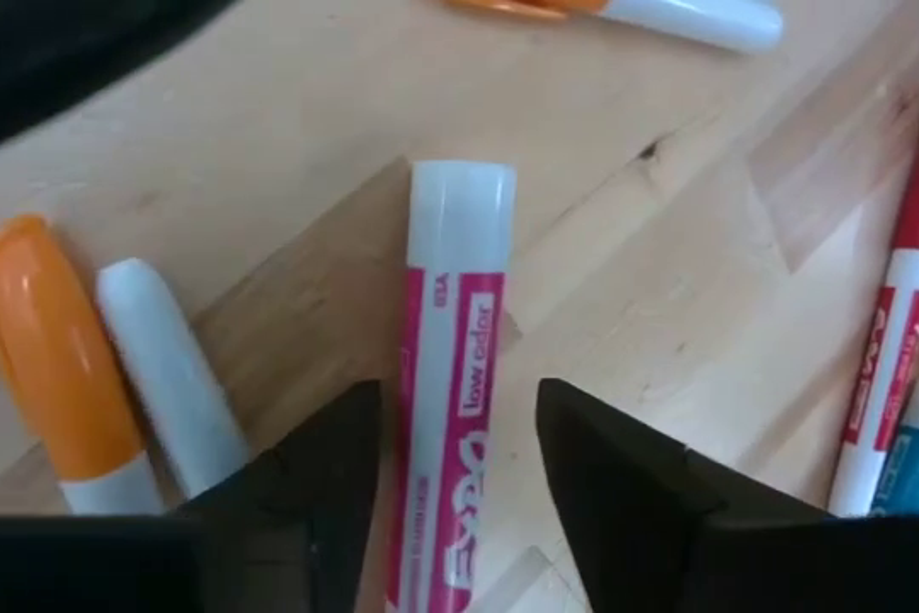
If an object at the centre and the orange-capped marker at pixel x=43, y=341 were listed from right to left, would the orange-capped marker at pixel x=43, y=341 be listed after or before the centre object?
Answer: After.
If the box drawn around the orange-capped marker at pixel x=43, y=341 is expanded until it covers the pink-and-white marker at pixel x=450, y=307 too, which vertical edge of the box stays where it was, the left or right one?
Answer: Left.
